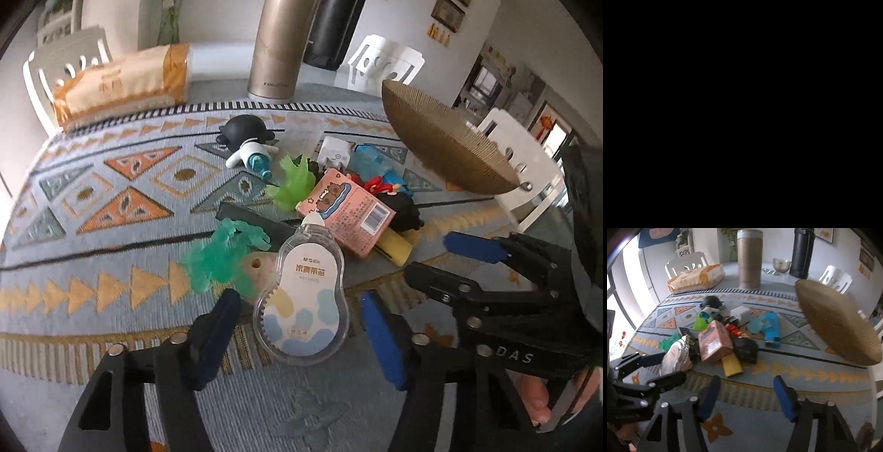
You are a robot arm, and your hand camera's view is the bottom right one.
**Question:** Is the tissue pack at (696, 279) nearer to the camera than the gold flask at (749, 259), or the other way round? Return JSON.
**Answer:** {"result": "gold flask"}

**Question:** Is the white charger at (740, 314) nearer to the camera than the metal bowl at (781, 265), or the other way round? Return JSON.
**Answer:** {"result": "white charger"}

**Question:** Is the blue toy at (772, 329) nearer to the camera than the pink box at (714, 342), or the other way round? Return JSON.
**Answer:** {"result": "pink box"}

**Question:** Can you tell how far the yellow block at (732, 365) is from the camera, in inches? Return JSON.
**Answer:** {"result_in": 5.3}

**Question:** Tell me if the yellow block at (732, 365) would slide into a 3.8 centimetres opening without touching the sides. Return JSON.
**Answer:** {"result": true}

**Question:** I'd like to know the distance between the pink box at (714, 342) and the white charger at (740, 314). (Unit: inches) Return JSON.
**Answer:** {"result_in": 2.9}

